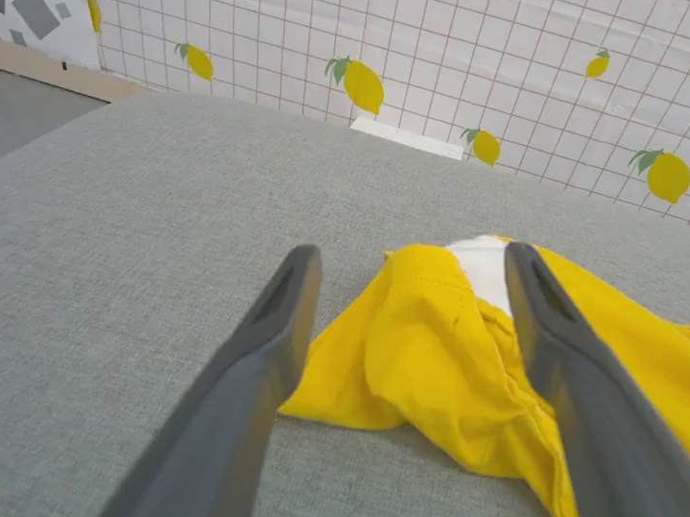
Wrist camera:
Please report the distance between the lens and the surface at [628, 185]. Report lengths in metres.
~0.835 m

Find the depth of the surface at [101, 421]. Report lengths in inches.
~7.3 in

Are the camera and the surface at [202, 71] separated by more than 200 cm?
No

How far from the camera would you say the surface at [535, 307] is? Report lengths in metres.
~0.093 m

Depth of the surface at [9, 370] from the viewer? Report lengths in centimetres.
~20.0 cm

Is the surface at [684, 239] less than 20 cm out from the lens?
No

